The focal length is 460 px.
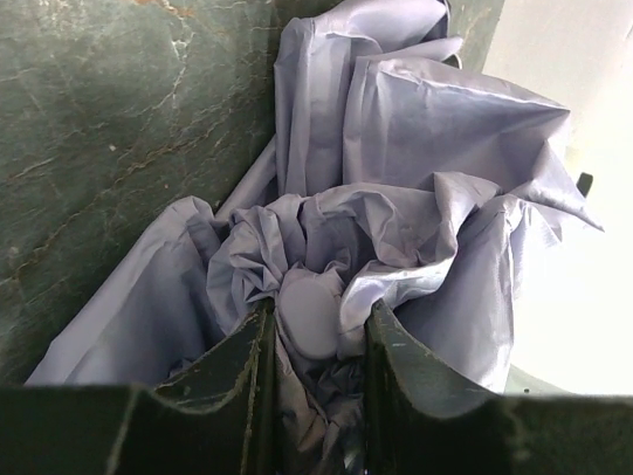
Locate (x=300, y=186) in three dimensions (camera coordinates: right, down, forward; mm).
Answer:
(-7, -22, 197)

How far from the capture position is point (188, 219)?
0.548ft

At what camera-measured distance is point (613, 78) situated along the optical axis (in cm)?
61.7

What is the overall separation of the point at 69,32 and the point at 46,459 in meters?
0.116

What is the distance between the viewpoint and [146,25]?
13.4cm

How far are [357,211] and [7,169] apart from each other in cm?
9.6

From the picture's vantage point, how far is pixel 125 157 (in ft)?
0.477

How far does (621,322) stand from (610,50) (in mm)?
419

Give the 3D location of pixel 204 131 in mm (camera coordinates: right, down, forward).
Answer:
(-42, -40, 174)

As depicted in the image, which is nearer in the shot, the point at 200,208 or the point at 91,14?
the point at 91,14

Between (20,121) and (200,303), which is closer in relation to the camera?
(20,121)

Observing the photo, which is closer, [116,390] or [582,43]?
[116,390]

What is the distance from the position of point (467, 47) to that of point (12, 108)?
1.656 feet

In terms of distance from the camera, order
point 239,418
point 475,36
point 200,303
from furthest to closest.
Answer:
point 475,36 > point 200,303 > point 239,418

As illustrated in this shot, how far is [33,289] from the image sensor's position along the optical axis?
134 millimetres

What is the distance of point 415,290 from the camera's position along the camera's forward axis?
142 mm

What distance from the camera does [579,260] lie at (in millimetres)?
722

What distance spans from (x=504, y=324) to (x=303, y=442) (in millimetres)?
73

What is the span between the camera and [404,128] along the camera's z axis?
0.201m

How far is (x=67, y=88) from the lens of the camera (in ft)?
0.395

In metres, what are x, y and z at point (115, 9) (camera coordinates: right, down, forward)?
(-0.054, -0.061, 0.124)

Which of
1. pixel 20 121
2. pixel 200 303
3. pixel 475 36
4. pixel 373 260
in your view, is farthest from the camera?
pixel 475 36

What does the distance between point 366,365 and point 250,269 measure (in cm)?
4.8
